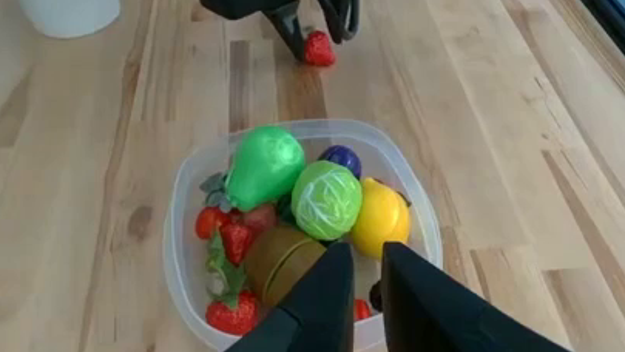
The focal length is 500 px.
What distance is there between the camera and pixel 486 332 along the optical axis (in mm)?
66

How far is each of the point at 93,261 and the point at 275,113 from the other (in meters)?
0.205

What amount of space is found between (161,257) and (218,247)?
0.166 feet

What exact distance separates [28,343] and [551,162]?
16.85 inches

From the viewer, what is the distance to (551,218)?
0.393m

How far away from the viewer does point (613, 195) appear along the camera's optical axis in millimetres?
408

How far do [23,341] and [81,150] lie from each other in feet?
0.579

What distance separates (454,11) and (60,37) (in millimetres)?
451

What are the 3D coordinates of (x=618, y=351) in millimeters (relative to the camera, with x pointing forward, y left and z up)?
(325, -203, -116)

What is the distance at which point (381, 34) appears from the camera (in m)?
0.559

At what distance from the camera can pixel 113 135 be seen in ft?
1.503

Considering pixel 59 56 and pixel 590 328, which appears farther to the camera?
pixel 59 56

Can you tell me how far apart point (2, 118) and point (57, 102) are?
50 millimetres

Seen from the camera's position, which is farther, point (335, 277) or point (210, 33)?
point (210, 33)

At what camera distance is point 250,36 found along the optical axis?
0.559 metres

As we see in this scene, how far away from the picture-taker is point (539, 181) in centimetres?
41.8

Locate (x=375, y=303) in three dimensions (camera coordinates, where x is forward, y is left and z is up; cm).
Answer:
(33.4, -4.3, -8.6)

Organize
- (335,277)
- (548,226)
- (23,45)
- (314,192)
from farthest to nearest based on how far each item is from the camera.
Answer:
(23,45) > (548,226) > (314,192) > (335,277)

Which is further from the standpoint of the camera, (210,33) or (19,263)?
(210,33)

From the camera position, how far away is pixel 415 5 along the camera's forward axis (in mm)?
597

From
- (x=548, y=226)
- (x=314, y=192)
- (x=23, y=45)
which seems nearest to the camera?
(x=314, y=192)

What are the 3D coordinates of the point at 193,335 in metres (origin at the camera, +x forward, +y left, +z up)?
(0.334, 0.079, -0.107)

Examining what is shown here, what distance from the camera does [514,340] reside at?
6.3cm
